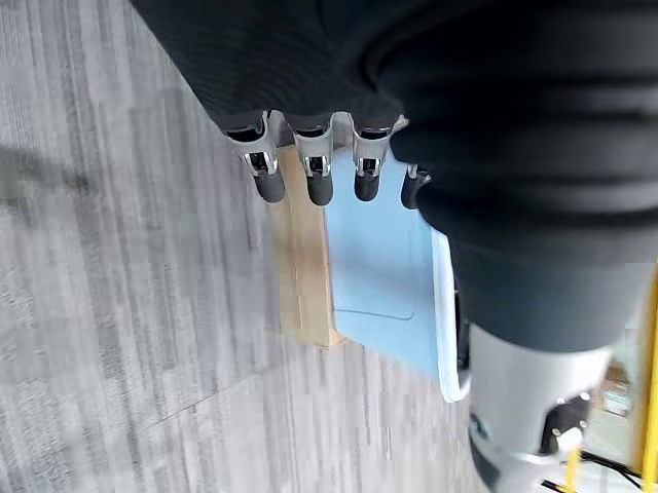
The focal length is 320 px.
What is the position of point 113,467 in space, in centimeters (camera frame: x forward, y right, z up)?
(54.1, -37.4, -34.2)

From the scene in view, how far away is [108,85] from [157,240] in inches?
10.48

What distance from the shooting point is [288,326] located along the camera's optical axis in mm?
797

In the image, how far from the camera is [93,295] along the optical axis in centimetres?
52.7

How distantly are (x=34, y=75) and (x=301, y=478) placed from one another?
1002 mm

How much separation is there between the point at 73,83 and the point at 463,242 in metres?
0.678

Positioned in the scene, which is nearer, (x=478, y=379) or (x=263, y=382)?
(x=478, y=379)

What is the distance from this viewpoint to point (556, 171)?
1.87 inches

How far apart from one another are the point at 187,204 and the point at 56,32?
0.311m

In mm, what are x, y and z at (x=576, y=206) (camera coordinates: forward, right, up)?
(49, 37, 9)

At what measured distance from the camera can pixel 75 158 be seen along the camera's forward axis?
50.6 centimetres

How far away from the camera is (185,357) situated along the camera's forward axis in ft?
2.078

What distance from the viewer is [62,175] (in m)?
0.495

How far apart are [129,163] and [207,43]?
612 millimetres

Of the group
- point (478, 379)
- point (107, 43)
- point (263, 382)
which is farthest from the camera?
point (263, 382)

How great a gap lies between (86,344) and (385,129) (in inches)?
23.44

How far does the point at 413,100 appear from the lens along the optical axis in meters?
0.058

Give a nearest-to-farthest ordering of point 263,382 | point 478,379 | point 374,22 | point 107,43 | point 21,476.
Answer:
point 374,22 → point 478,379 → point 21,476 → point 107,43 → point 263,382

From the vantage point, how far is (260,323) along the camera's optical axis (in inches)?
29.94

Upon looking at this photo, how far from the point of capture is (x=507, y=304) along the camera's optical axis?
60 millimetres

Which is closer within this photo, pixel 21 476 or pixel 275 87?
pixel 275 87

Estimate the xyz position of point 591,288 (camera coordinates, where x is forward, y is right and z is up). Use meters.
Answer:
(0.053, 0.042, -0.004)

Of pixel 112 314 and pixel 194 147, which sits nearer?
pixel 112 314
